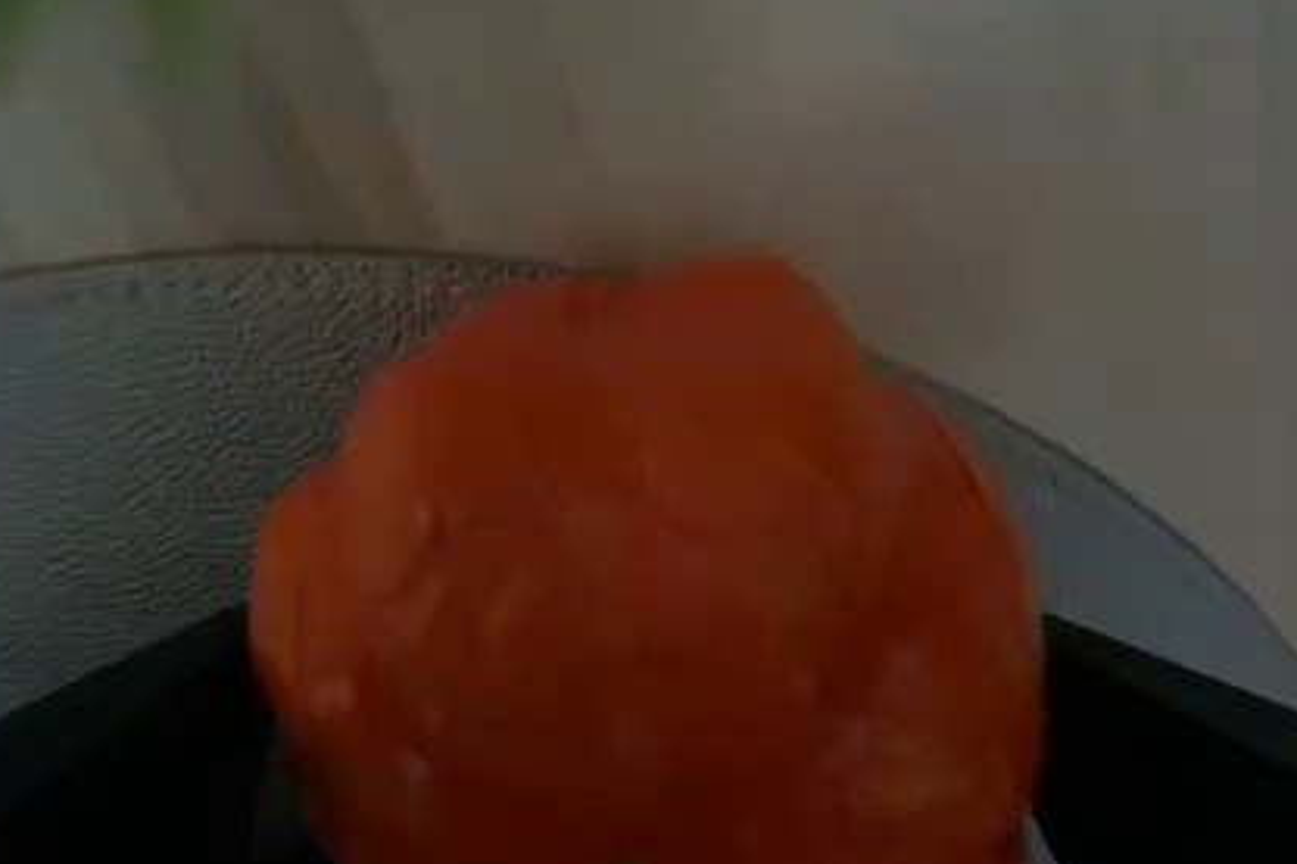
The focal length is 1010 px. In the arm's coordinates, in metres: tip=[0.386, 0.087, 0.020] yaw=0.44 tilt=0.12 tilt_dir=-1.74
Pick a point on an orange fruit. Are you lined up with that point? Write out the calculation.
Orange fruit: pixel (634, 631)
Spot straight below the gripper: (658, 660)
Gap right in the image ≈ -0.003 m
Gap up in the image ≈ 0.021 m
Image right, in the arm's axes = (cos(yaw), sin(yaw)) = (cos(0.44), sin(0.44)) = (0.905, 0.426)
Image up, in the arm's axes = (-sin(yaw), cos(yaw)) = (-0.426, 0.905)
Move = gap right · image right + gap up · image up = -0.003 · (0.905, 0.426) + 0.021 · (-0.426, 0.905) = (-0.012, 0.018) m
New position = tip + move = (0.386, 0.087) + (-0.012, 0.018) = (0.374, 0.105) m
Length of the move = √((-0.012)² + 0.018²) = 0.022 m
Lined up (within 0.02 m)? 0.022 ≥ 0.02, so no
